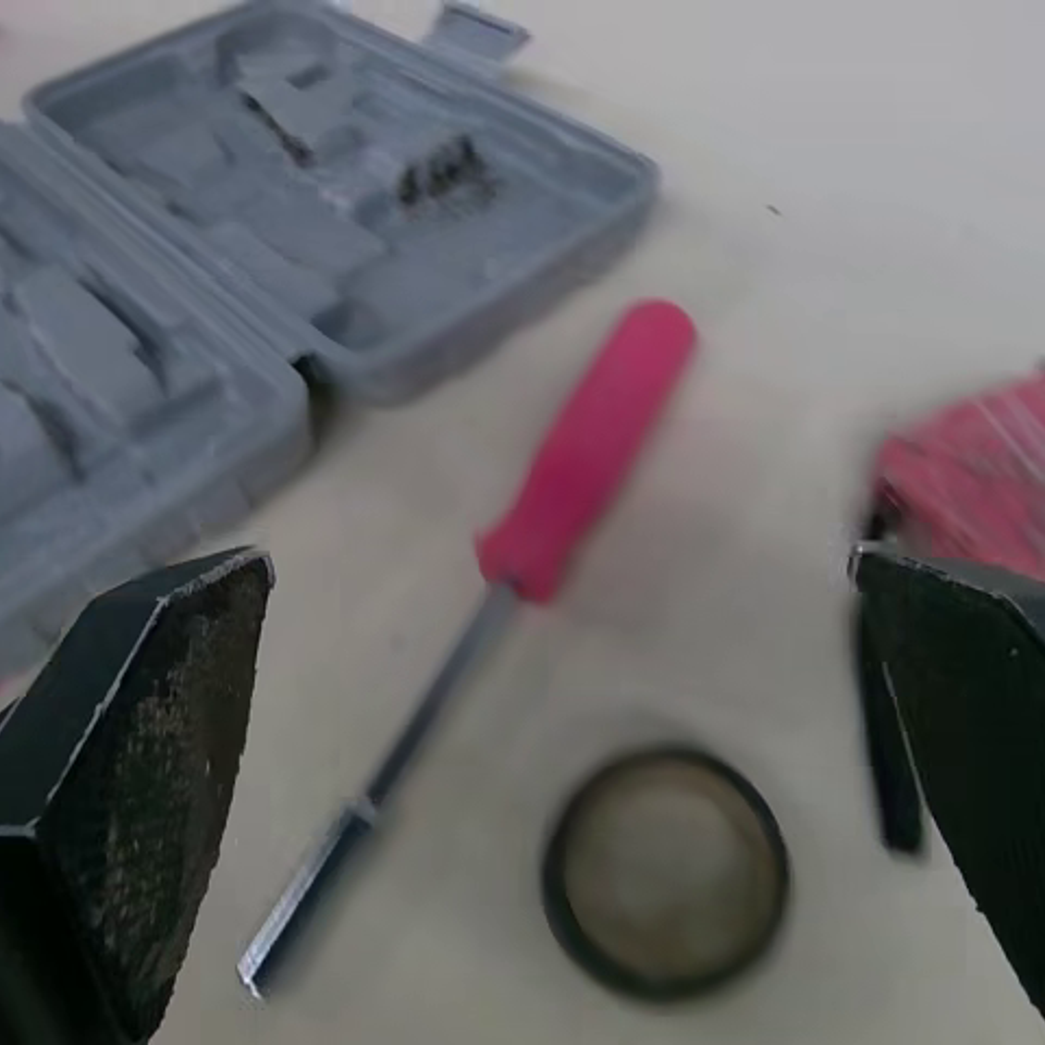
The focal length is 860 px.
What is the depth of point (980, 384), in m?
0.232
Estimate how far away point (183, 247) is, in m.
0.254
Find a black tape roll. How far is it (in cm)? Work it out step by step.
Pixel: (667, 871)
Opposite edges: (578, 963), (754, 788)
Apparent size = √((754 − 578)² + (963 − 788)²) = 248 px
True size ≈ 4.7 cm
Distance from the camera = focal length × true size ÷ apparent size = 860 × 4.7 ÷ 248 = 16.3 cm
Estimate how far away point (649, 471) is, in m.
0.216
